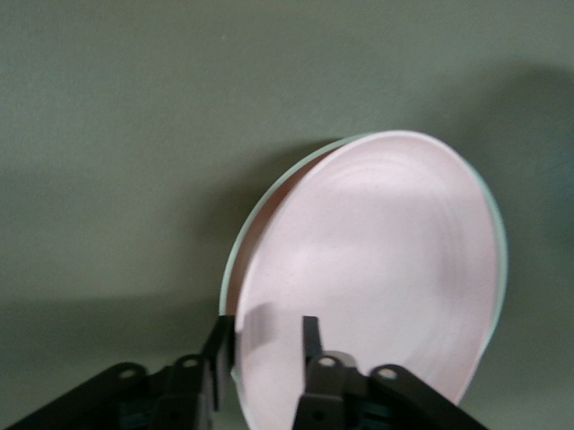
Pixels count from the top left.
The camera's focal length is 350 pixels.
Q: Is the separation between the pale pink plate at column 376, row 269 and the tool tip below 4 centimeters?
A: nope
